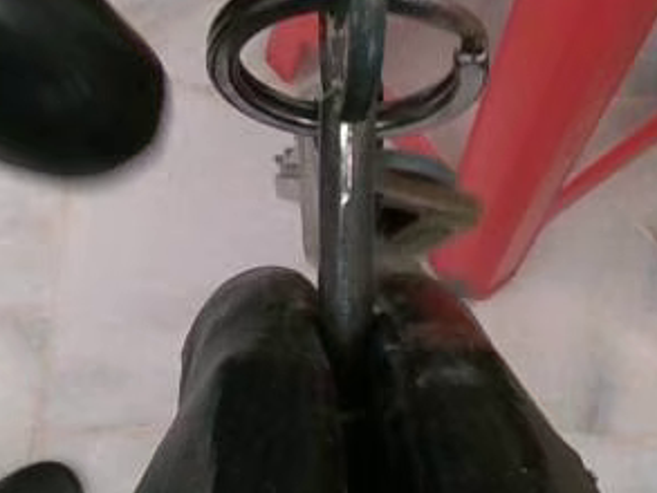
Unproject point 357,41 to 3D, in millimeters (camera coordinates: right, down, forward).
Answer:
(3, -18, 80)

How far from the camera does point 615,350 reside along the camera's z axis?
0.846m

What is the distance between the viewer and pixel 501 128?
0.643 m

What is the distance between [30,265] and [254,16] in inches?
32.02

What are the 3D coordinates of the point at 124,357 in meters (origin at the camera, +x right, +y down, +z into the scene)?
(-0.188, 0.102, 0.824)

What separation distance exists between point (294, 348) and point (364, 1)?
0.031 meters

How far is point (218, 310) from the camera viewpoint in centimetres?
9.4

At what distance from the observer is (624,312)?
0.859m

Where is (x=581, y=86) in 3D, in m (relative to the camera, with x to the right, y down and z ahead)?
(0.164, -0.104, 0.587)

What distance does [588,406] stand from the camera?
826mm

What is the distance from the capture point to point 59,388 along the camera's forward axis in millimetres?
813

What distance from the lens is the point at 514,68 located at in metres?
0.589

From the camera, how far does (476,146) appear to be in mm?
684

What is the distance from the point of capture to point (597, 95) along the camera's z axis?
0.616 meters
